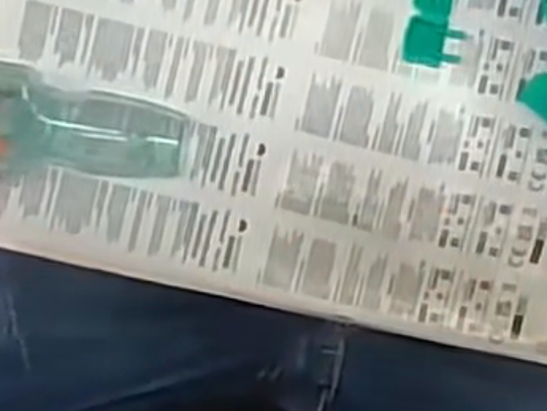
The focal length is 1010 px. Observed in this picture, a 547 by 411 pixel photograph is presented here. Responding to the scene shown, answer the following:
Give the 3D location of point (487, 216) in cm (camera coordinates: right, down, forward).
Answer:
(9.5, 0.5, 44.7)

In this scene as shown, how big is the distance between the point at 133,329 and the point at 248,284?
0.112 meters

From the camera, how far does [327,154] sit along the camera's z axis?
44.9 cm

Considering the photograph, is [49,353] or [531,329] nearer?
[531,329]

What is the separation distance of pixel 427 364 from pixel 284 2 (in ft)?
0.701

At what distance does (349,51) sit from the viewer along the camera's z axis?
0.445 meters

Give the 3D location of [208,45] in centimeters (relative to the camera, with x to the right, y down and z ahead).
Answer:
(-2.9, -7.1, 44.7)

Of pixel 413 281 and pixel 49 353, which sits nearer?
pixel 413 281

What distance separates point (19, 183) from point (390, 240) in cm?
16.8

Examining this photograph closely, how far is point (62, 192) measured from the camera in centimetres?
45.9

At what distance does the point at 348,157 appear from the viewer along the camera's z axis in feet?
1.472

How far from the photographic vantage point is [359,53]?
444mm

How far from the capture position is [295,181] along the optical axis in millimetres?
451

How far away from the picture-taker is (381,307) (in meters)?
0.455

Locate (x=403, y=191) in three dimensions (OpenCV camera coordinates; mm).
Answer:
(58, -6, 447)

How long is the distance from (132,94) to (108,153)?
0.092ft

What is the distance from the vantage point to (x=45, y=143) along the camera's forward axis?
441 millimetres

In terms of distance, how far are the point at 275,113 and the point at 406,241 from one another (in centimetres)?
8.2

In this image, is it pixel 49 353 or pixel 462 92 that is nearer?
pixel 462 92

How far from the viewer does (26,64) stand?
0.450 m

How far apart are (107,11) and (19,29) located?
0.040m
